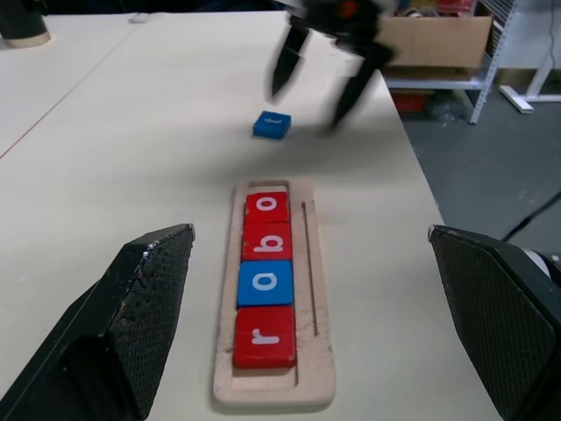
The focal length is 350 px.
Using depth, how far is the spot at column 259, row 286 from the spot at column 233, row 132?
around 7.4 inches

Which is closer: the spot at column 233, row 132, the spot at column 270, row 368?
the spot at column 270, row 368

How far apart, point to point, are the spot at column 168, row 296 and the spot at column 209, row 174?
around 8.7 inches

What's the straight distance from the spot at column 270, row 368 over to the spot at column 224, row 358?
around 0.9 inches

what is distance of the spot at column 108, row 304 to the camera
around 2.4 inches

